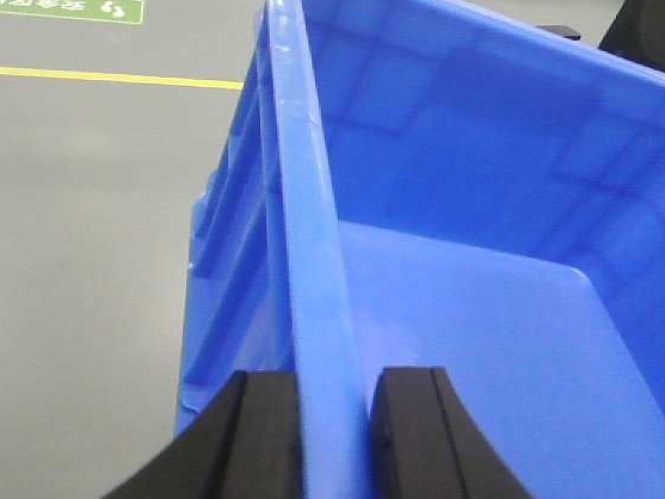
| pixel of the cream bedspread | cream bedspread not found |
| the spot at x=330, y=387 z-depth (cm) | 11 |
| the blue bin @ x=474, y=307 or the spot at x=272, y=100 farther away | blue bin @ x=474, y=307 |
